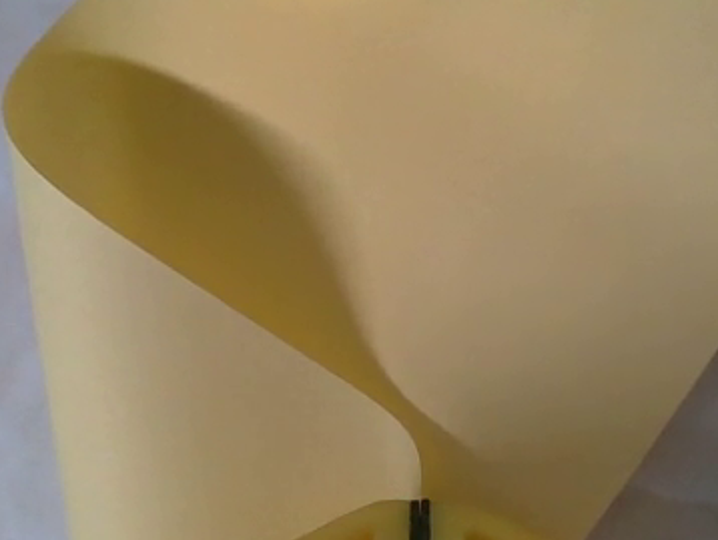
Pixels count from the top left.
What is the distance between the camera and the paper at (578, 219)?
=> Looks like 9.3cm.
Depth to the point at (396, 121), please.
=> The depth is 10.2cm.
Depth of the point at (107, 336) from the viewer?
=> Estimated at 11.1cm.
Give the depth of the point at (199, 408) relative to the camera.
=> It's 10.8cm away.
